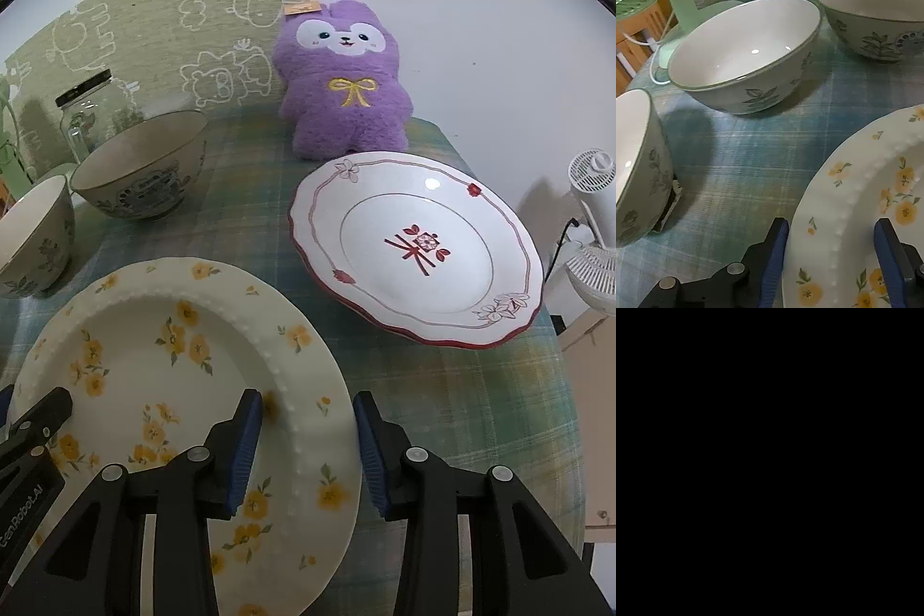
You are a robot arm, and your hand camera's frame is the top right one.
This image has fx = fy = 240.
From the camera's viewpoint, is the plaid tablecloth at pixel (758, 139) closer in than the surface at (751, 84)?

nope

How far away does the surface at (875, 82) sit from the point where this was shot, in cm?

19.1 cm

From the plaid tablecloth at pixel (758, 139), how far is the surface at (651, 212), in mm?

101 mm

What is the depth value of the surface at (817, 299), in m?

0.089 m

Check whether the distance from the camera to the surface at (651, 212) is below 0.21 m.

yep

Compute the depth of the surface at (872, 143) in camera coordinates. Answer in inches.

4.8 in

